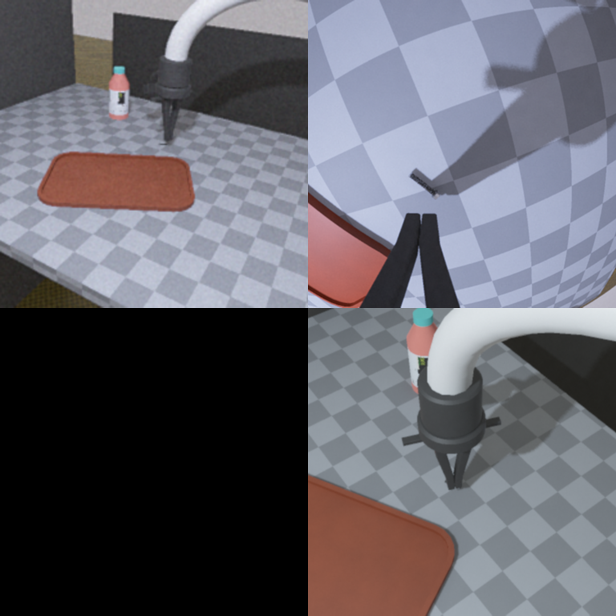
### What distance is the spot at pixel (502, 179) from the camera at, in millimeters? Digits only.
133

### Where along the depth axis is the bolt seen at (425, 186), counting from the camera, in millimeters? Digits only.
122

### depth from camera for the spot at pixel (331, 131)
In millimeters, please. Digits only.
105

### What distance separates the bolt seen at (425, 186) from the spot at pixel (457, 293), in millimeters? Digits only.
158

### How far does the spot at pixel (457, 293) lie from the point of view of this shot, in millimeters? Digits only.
181

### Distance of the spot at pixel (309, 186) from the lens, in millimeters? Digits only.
115

